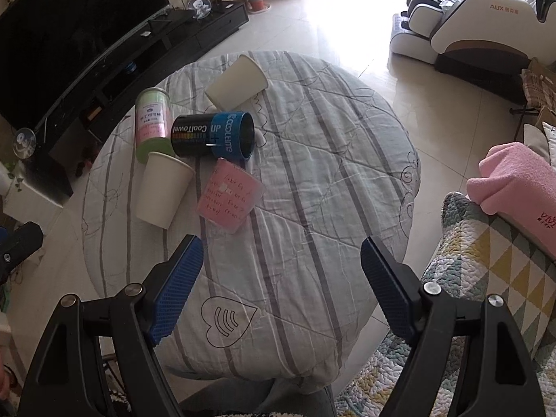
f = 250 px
Input: Does the green-lidded pink jar need to move down or up in the image so that it reaches the pink paper at pixel (232, 192)?
Output: down
Input: Is a finger opening of 0.04 m too small for the pink paper at pixel (232, 192)? Yes or no?
Output: yes
Input: i want the white paper cup at pixel (167, 177) where the pink paper at pixel (232, 192) is. how far left/right, up/down and forward/back in camera terms? Report lengths in meters.
Output: right: 0.089 m; down: 0.015 m; back: 0.023 m
